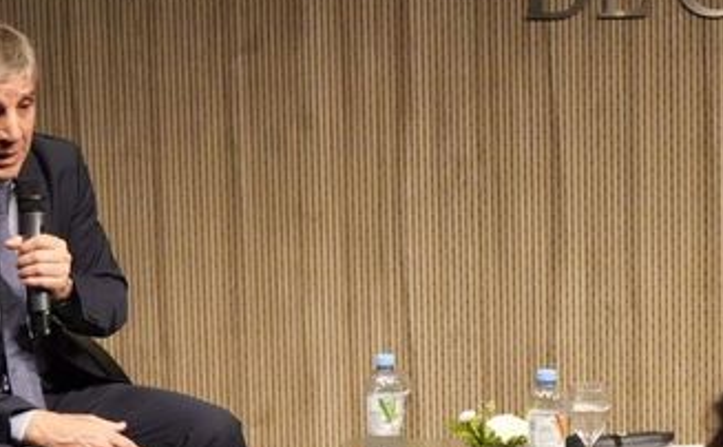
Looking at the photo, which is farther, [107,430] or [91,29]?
[91,29]

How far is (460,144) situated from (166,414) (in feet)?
4.42

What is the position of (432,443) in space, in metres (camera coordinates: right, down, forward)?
(0.15, 0.47, 4.09)

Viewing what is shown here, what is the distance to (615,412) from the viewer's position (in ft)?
16.4

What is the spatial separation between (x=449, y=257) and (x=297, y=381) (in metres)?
0.53

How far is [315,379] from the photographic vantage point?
16.7 ft

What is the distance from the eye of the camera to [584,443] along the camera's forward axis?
3797 millimetres

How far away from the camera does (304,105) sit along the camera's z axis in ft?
16.2

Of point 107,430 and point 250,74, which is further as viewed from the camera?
point 250,74

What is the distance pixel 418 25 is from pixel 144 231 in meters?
0.89

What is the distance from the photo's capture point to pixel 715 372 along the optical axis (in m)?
4.98

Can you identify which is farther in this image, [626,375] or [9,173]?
[626,375]

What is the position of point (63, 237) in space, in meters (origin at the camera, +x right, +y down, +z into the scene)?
(-0.62, 0.03, 4.05)

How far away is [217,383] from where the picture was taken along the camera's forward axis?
511cm

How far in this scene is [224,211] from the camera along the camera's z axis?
16.5ft

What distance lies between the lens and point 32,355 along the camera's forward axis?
4.00 meters

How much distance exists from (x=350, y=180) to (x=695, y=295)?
95 centimetres

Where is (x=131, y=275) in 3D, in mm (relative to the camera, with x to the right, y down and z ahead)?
(-598, 136, 5059)

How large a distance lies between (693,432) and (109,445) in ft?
6.23

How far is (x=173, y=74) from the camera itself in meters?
4.95

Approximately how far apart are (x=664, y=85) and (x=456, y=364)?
0.91m
